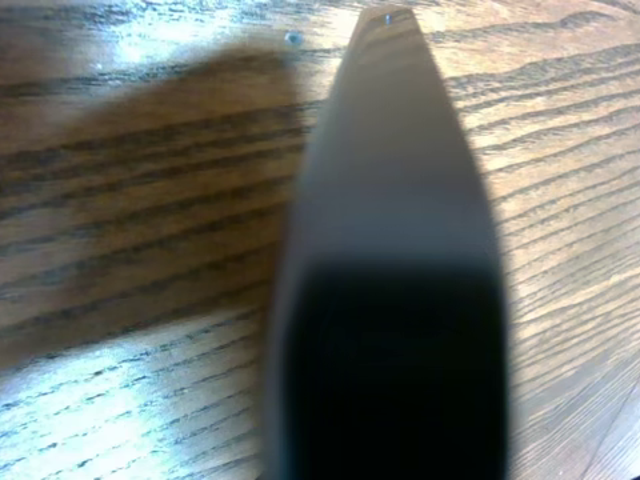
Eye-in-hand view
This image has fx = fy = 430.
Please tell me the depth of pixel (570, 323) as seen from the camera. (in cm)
20.5

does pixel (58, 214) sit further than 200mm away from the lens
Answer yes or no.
no

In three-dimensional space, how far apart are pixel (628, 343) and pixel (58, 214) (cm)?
31.3

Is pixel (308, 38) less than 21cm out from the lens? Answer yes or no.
yes

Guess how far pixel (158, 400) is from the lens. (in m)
0.102

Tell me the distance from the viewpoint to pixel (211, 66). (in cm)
8.6

